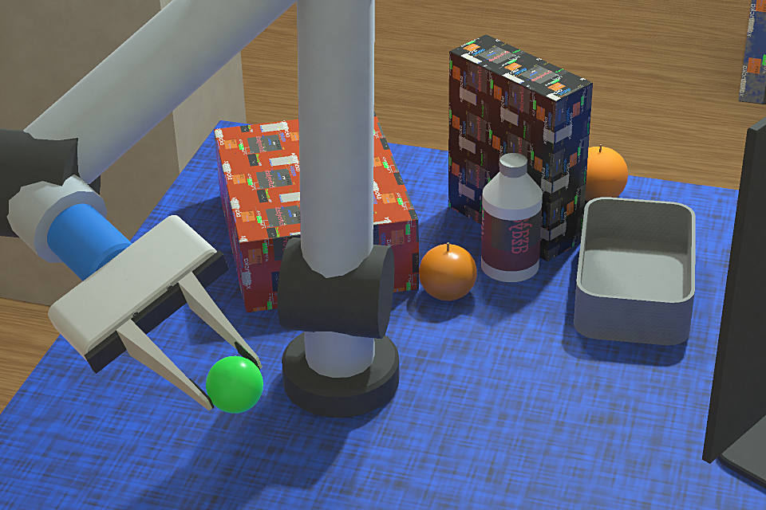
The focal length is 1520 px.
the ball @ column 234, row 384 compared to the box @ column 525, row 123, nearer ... ball
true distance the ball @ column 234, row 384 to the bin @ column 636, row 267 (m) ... 0.74
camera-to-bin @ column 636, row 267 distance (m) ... 1.73
